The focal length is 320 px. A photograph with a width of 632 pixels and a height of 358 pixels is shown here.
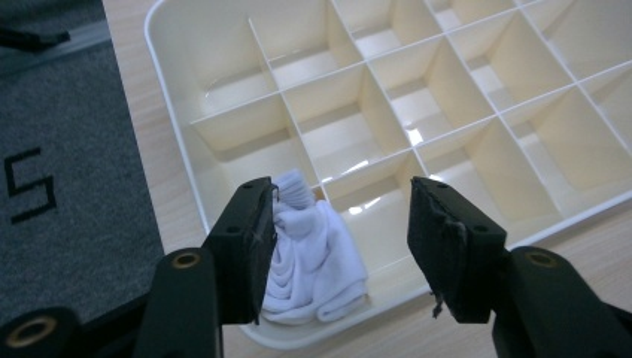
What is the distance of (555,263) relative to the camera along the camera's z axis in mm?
65

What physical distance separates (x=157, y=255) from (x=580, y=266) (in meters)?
0.83

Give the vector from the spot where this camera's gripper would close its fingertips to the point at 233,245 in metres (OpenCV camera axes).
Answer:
(-0.028, 0.007, -0.042)

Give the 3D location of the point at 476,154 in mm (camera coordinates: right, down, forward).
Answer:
(113, -18, 228)

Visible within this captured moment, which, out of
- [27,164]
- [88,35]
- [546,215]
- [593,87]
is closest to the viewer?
[546,215]

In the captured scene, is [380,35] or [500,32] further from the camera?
[380,35]

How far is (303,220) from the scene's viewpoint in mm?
161

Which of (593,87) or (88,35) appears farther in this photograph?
(88,35)

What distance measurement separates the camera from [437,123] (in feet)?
0.80

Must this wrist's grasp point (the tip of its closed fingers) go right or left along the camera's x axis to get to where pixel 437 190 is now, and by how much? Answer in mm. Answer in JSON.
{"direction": "right", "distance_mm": 25}

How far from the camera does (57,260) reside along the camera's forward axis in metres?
0.80

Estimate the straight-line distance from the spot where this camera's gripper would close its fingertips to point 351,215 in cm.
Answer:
11.2

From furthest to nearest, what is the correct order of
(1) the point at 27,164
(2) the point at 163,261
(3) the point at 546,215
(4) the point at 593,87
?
(1) the point at 27,164 → (4) the point at 593,87 → (3) the point at 546,215 → (2) the point at 163,261

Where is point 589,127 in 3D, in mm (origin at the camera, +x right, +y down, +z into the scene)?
(175, -33, 206)

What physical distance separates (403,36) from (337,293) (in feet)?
0.68

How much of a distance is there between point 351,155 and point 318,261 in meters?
0.10

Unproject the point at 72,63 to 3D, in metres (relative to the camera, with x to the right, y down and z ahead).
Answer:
(-0.728, -0.346, 0.957)

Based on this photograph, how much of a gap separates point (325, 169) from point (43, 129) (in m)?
1.02

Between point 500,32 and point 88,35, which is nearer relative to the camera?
point 500,32

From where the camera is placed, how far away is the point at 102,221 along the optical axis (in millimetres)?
821

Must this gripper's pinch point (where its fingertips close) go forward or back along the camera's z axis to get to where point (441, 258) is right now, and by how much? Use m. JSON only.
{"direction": "back", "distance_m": 0.032}

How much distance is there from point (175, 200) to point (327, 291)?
134 mm

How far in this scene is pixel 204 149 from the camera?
0.20m

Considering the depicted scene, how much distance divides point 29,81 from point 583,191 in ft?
4.22

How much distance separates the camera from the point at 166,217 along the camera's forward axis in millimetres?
223

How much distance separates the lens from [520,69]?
0.24 m

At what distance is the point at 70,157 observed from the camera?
0.87 meters
